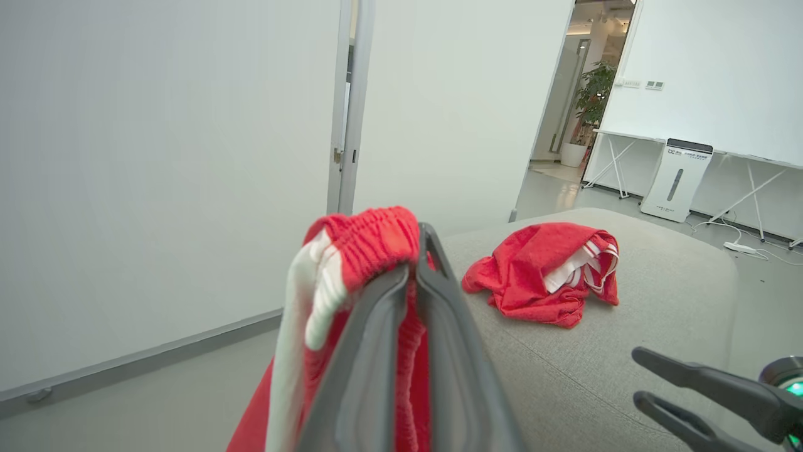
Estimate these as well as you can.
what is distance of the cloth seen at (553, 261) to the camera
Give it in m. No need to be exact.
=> It's roughly 0.47 meters from the lens.
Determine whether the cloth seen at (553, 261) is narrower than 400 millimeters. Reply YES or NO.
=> YES.
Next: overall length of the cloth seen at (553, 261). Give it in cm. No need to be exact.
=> Roughly 23 centimeters at its longest.
